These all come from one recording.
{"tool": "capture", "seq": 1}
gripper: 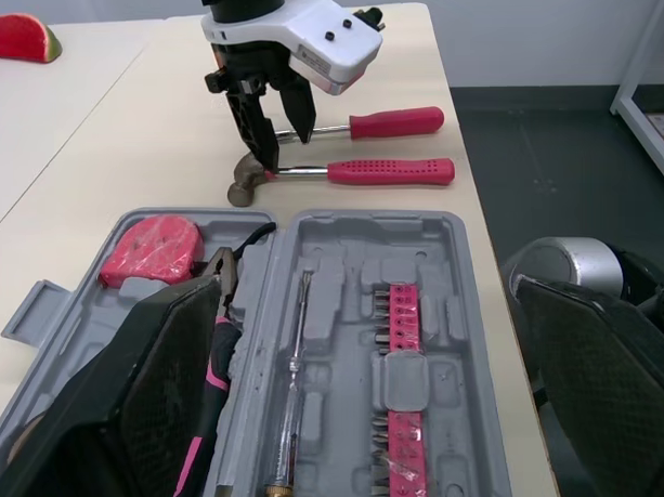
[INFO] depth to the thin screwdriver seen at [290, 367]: 23.0 centimeters
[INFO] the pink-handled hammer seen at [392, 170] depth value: 34.2 centimeters
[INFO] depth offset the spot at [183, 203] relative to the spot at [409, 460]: 16.0 centimeters
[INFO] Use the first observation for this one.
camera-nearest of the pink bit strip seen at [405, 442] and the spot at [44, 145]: The pink bit strip seen at [405, 442]
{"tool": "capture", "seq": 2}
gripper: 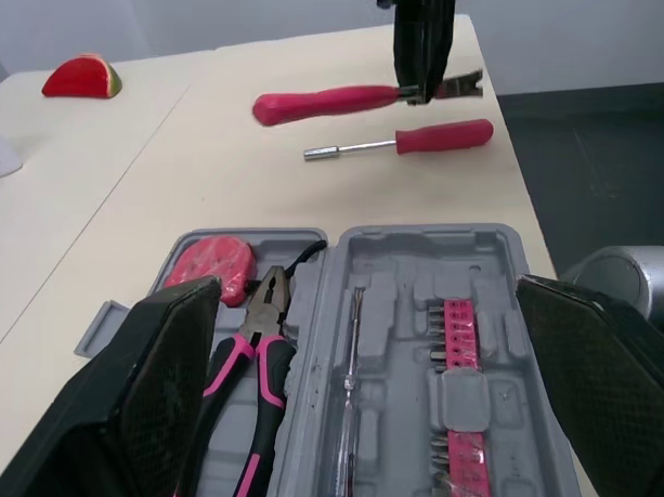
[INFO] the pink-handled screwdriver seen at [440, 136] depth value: 37.9 centimeters
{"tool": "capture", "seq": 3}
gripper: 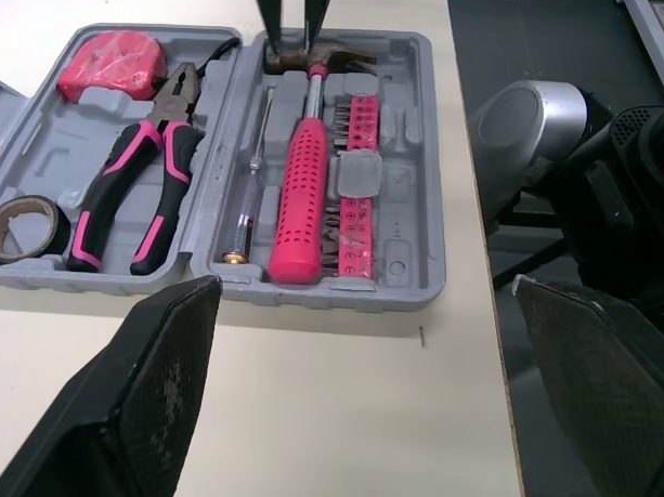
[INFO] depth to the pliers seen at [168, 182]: 22.7 centimeters
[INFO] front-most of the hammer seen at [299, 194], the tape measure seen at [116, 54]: The hammer
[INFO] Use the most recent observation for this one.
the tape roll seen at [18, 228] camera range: 22.2 centimeters
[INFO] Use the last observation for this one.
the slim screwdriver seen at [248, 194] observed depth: 22.6 centimeters
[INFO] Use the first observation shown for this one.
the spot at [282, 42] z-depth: 24.9 centimeters
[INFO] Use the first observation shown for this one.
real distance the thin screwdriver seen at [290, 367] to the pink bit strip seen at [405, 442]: 7.0 centimeters
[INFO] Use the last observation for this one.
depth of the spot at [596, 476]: 7.2 centimeters
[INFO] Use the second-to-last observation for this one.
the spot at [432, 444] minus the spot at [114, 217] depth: -20.1 centimeters
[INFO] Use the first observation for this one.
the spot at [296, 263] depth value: 27.6 centimeters
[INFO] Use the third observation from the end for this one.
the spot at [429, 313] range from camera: 24.1 centimeters
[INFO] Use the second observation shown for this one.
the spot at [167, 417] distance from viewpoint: 6.8 centimeters
